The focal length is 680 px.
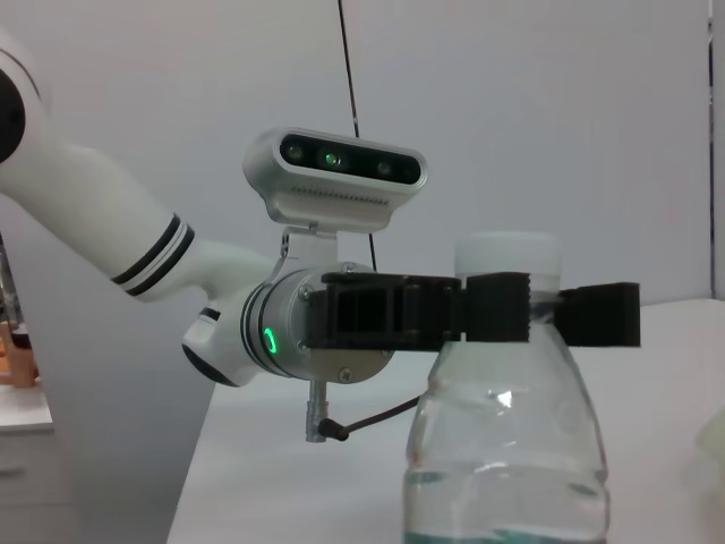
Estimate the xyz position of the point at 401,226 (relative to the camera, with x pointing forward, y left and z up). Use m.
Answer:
(0.794, -0.037, 0.055)

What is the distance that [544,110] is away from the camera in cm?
76.9

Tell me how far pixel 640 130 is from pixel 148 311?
0.592 m

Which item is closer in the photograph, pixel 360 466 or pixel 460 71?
pixel 360 466

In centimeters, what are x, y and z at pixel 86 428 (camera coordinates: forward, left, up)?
(81.2, 33.2, -18.2)

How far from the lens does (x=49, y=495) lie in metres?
1.210

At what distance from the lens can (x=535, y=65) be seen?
0.756 meters

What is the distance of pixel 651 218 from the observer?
0.810 metres

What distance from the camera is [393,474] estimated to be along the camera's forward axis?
0.531 m

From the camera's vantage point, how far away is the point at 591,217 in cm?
80.6

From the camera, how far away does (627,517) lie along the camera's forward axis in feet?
1.464

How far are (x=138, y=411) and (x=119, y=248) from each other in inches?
18.64

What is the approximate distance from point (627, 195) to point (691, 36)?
0.597ft

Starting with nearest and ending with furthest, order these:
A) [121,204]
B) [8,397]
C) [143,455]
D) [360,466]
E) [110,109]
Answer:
1. [121,204]
2. [360,466]
3. [110,109]
4. [143,455]
5. [8,397]

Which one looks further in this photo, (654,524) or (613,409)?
(613,409)

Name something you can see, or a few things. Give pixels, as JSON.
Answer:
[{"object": "bottle", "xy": [505, 442]}]

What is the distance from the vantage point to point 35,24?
27.62 inches

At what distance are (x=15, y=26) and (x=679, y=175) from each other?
2.412ft
